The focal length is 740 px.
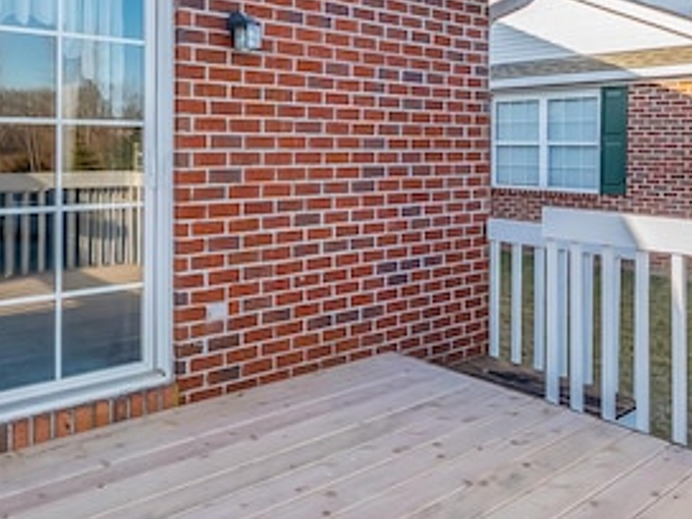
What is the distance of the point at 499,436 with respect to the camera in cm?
352

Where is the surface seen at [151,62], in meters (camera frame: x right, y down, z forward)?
(-0.90, -0.90, 3.25)

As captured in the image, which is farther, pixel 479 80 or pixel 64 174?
pixel 479 80

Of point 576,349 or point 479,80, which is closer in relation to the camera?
point 576,349

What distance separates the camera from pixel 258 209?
3.77 metres

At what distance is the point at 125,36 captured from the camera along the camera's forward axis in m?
3.14

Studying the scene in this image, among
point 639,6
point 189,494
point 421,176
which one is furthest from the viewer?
point 639,6

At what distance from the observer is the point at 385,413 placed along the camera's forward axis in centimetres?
368

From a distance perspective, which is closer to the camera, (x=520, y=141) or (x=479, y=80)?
(x=479, y=80)

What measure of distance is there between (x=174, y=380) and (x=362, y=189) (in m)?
1.55

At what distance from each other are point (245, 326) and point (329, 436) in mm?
742

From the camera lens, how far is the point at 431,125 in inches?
185

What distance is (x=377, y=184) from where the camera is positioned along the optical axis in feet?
14.5

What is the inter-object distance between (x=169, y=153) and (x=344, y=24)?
4.48ft

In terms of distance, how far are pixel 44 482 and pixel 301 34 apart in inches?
96.8

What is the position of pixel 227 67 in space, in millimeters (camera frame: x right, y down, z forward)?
(-583, -940, 3513)

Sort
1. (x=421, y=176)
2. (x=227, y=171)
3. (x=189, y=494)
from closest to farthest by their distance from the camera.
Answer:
1. (x=189, y=494)
2. (x=227, y=171)
3. (x=421, y=176)

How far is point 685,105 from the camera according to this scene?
10.7 meters

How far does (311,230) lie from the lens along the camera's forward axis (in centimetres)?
407

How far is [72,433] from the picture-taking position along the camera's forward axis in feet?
10.3

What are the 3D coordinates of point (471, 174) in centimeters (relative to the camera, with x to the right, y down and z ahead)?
(80, -58, 506)

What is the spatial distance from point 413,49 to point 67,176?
2.36 meters

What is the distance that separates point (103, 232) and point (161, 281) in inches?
14.8
